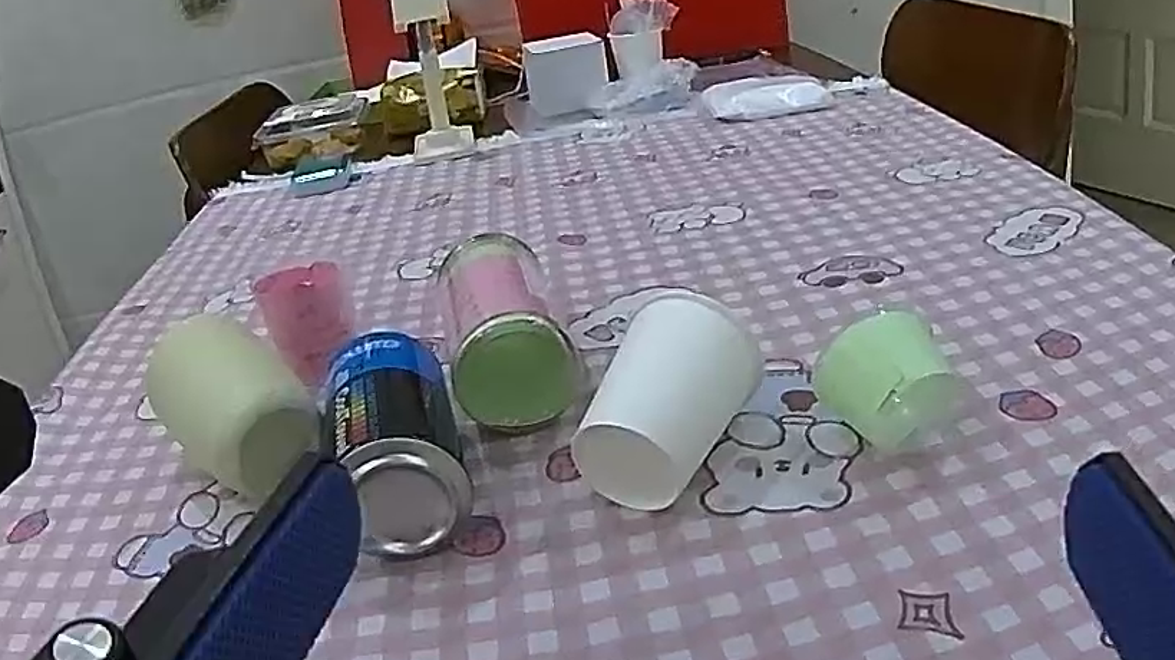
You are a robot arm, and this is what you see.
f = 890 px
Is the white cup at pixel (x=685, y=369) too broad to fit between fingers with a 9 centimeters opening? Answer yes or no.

no

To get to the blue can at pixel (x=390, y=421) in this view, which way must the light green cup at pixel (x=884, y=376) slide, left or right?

left

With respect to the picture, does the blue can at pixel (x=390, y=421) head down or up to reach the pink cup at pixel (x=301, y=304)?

up

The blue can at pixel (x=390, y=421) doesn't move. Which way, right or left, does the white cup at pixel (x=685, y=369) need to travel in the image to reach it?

left

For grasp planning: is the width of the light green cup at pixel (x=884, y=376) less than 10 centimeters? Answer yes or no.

yes

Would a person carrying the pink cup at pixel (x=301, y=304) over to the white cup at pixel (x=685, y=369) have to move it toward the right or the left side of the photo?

right

